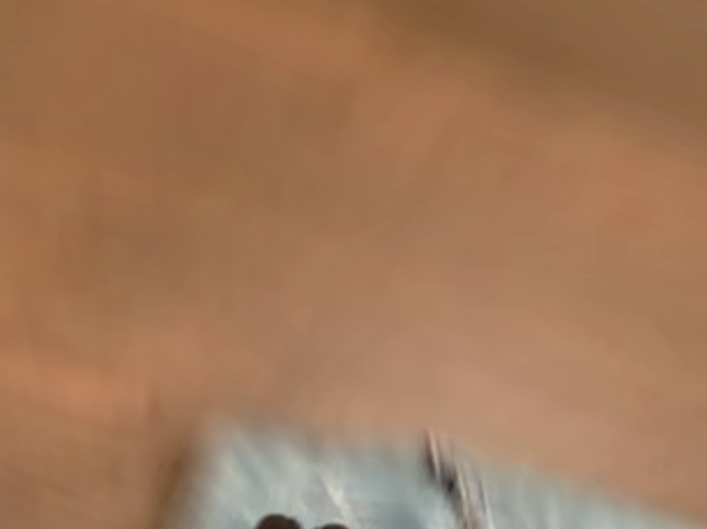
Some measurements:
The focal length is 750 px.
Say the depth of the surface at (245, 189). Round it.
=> around 0.37 metres
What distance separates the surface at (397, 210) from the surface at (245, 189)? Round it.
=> around 0.08 metres
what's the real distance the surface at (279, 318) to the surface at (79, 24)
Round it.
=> around 0.19 metres
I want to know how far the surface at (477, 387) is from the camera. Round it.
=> around 0.35 metres
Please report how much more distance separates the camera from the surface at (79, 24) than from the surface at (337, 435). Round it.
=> around 0.06 metres
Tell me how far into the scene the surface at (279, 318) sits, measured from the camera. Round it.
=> around 0.35 metres
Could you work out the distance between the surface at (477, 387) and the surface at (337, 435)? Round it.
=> around 0.07 metres
